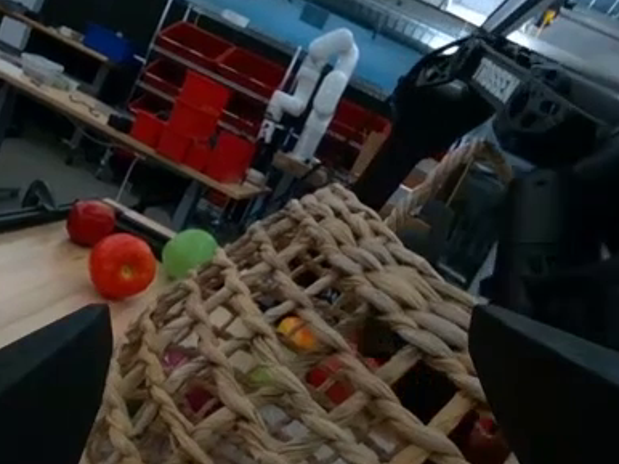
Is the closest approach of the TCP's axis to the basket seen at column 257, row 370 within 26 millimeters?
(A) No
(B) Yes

A

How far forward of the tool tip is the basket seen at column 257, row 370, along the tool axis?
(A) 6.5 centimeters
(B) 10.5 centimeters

A

